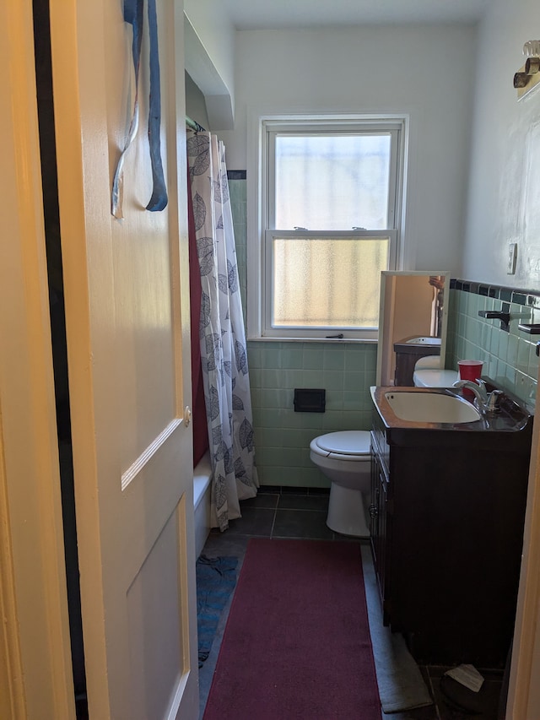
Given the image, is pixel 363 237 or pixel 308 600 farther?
pixel 363 237

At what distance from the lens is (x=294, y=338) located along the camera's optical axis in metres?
3.10

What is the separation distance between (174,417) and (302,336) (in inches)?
77.0

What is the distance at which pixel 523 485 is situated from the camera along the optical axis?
5.71ft

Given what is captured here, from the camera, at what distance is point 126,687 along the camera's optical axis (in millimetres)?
946

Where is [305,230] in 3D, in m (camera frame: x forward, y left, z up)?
(3.09, -0.20, 0.74)

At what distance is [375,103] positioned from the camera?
2.87 metres

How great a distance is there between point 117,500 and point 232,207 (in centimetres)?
241

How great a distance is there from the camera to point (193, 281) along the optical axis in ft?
8.43

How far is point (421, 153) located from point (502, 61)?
0.62m

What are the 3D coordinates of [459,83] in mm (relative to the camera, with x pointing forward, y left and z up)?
(2805, -990, 1446)

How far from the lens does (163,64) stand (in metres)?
1.16

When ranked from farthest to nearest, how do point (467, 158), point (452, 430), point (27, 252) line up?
point (467, 158)
point (452, 430)
point (27, 252)

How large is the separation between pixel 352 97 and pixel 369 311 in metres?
1.16

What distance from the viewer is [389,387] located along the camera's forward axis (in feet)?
7.57

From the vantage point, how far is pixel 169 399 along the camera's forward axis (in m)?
1.25

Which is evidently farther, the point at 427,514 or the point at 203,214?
the point at 203,214

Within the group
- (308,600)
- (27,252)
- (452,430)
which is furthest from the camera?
(308,600)

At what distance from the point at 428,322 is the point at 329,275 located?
2.04 feet

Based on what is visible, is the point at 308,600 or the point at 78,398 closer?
the point at 78,398

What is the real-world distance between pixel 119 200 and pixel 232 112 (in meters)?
2.24

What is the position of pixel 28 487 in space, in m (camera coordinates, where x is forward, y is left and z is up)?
(0.71, 0.32, -0.17)

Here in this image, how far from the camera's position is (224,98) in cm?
277
